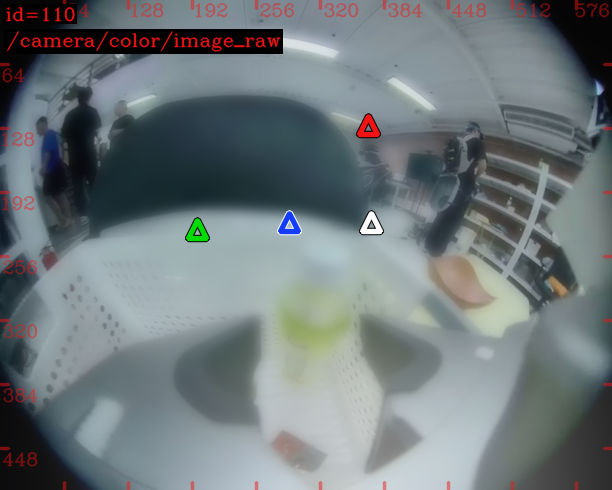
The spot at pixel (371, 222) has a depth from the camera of 2.3m.
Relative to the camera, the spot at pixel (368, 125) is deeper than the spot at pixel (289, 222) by 2.4m.
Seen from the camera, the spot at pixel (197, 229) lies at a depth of 1.4m.
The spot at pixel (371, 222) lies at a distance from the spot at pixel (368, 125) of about 4.5m.
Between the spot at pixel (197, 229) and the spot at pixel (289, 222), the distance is 1.1m.
